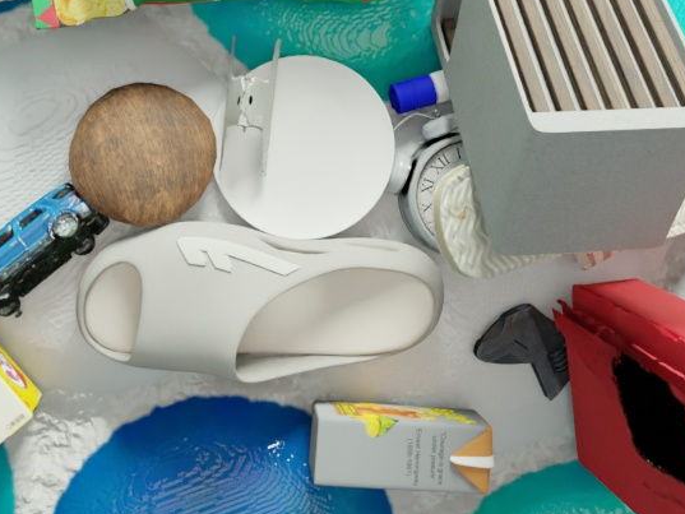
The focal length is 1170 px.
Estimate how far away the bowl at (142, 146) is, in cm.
82.4
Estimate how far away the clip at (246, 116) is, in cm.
83.8
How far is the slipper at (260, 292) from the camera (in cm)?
81.9
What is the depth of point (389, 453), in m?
0.821
